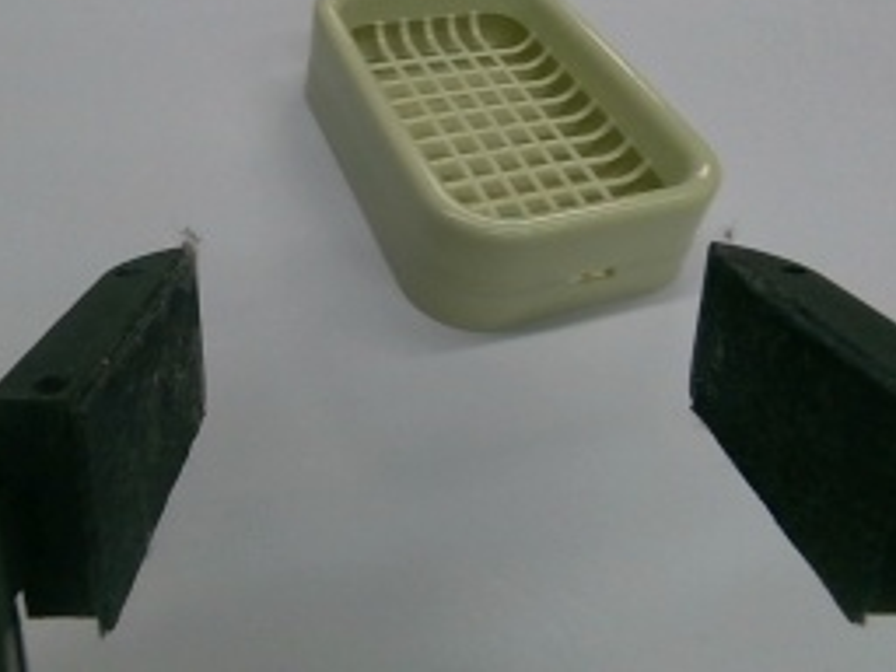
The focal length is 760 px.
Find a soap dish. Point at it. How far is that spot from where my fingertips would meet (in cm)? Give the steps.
Where the fingertips would meet: at (436, 302), depth: about 11.4 cm
Soap dish: at (512, 138), depth: about 22.8 cm
Forward = object depth - fingertip depth = 22.8 - 11.4 = 11.4 cm
Right of the fingertips: about 3.3 cm
Down from the fingertips: about -4.2 cm
Distance = sqrt(forward^2 + right^2 + down^2) = sqrt(11.4^2 + 3.3^2 + (-4.2)^2) = 12.6 cm
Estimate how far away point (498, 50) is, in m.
0.26
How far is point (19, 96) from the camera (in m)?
0.24
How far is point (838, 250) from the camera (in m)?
0.23
